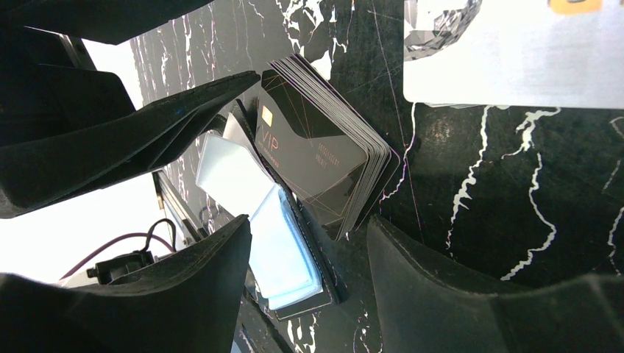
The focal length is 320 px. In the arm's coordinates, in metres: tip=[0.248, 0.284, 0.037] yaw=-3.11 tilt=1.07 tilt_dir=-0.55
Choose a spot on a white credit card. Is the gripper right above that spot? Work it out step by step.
White credit card: at (531, 51)
Spot straight below the gripper: (326, 214)
Gap right in the picture: about 0.076 m
Gap up in the picture: about 0.073 m
Picture right, in the arm's axes = (cos(yaw), sin(yaw)) = (cos(-3.11), sin(-3.11)) = (-1.000, -0.032)
Picture up, in the arm's axes = (-sin(yaw), cos(yaw)) = (0.032, -1.000)
Move = gap right * picture right + gap up * picture up = 0.076 * (-1.000, -0.032) + 0.073 * (0.032, -1.000) = (-0.074, -0.075) m
Goal = tip + move = (0.248, 0.284) + (-0.074, -0.075) = (0.174, 0.209) m
Distance to move = sqrt((-0.074)^2 + (-0.075)^2) = 0.105 m
Lined up (within 0.02 m)? 0.105 >= 0.02, so no
